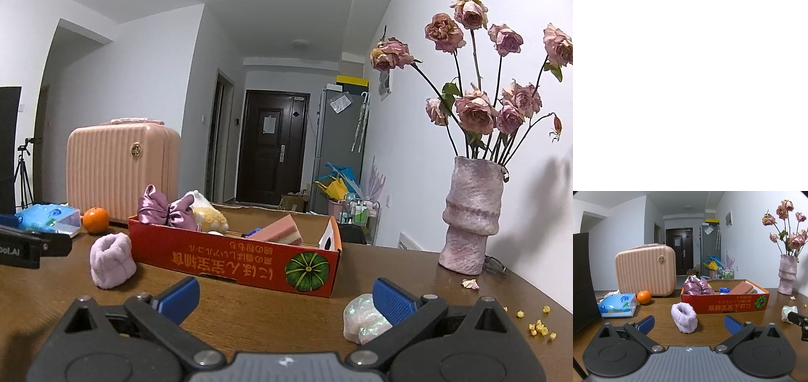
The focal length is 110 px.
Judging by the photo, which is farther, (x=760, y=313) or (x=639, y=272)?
(x=639, y=272)

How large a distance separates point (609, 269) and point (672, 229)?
3.111 meters

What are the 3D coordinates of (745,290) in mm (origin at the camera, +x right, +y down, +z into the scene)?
(206, 4, 375)

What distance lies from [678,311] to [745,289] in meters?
0.262

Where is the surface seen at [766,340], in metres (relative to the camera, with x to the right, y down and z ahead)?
(0.053, 0.036, 0.057)

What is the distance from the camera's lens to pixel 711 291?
0.375 metres

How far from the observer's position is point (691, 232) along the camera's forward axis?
433.4 cm

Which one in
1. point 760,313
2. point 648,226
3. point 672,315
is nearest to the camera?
point 672,315

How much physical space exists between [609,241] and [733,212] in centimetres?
324.2

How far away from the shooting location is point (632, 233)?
7.514 ft

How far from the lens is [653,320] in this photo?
131mm

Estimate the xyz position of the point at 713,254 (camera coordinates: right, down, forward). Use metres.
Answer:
(0.660, -0.980, 2.933)

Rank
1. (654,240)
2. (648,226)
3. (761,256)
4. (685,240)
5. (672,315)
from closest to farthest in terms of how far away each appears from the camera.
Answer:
(672,315), (761,256), (648,226), (654,240), (685,240)

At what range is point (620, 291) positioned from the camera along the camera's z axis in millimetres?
492

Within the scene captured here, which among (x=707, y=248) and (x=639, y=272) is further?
(x=707, y=248)

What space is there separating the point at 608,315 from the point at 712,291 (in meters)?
0.386

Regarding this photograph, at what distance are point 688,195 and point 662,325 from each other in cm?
340.5

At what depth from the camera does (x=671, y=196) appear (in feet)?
7.475

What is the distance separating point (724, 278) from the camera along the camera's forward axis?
1.997 meters

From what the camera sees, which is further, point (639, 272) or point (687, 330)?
point (639, 272)

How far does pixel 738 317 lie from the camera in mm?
332

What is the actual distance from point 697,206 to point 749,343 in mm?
4221

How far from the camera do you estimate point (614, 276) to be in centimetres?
263.4
